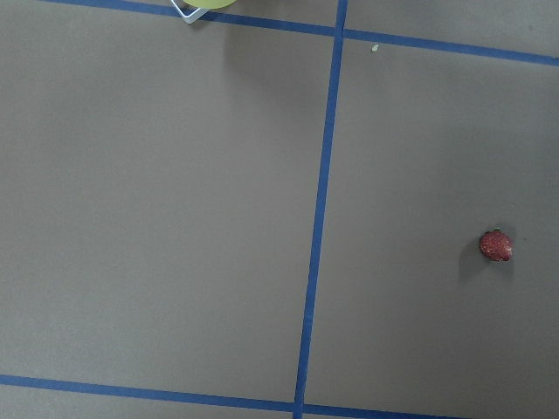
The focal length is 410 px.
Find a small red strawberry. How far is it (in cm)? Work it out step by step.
Position in the image: (495, 244)
Endpoints: (496, 229), (496, 260)
Size in pixels = 260 − 229 = 31 px
Real size ≈ 3.2 cm
Depth = focal length × real size ÷ size in pixels = 410 × 3.2 ÷ 31 = 42.3 cm
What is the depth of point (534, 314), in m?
0.435
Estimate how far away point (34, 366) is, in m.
0.413
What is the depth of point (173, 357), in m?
0.419
